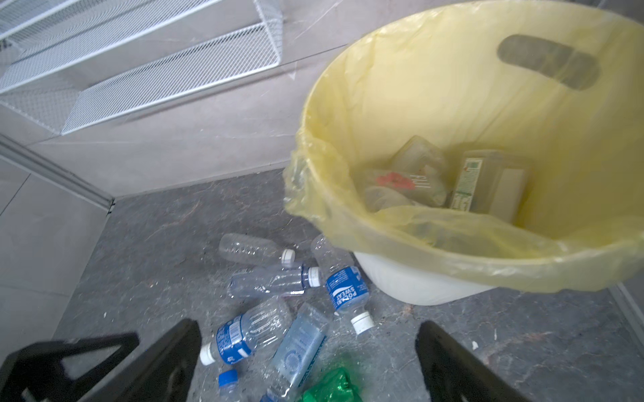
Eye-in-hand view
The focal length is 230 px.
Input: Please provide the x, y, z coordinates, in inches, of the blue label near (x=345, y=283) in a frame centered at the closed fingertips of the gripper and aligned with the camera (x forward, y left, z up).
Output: [10.5, -2.4, -2.9]
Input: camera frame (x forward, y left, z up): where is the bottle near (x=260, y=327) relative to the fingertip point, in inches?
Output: [13.2, 3.5, -6.8]
